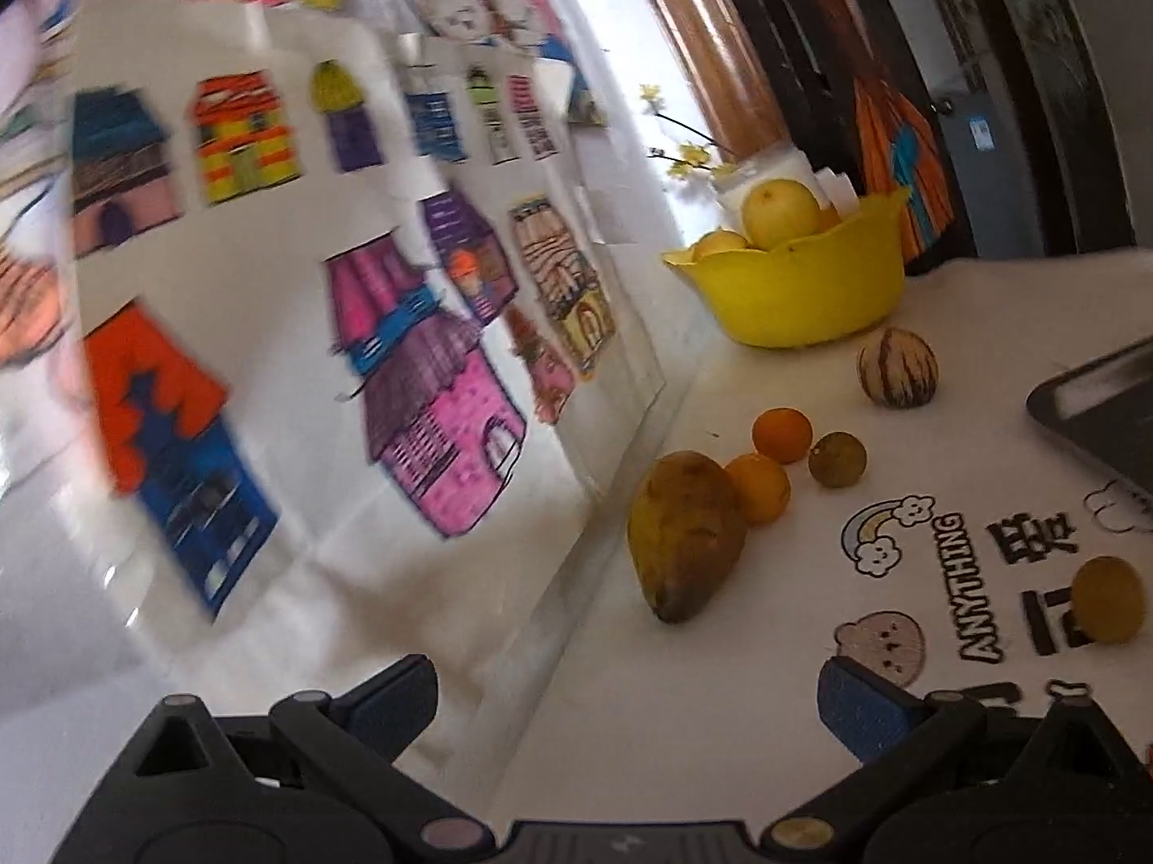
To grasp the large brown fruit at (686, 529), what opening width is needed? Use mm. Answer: ~50 mm.
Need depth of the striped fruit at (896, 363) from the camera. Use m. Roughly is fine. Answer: ~0.30 m.
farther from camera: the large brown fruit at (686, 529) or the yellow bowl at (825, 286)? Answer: The yellow bowl.
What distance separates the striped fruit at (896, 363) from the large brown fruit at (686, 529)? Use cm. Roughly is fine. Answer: ~17 cm.
